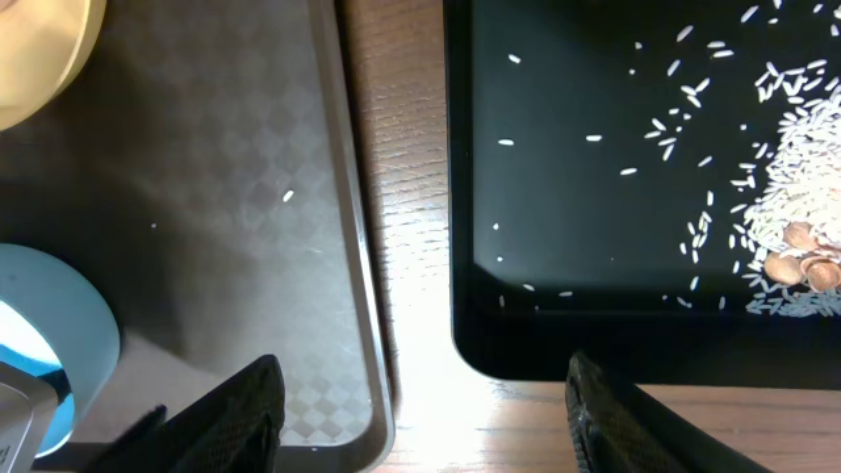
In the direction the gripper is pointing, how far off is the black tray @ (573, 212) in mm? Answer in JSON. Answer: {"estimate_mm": 112}
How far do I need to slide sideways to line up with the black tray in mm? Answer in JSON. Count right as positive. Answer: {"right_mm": 72}
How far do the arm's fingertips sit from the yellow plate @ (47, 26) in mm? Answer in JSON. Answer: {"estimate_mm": 220}
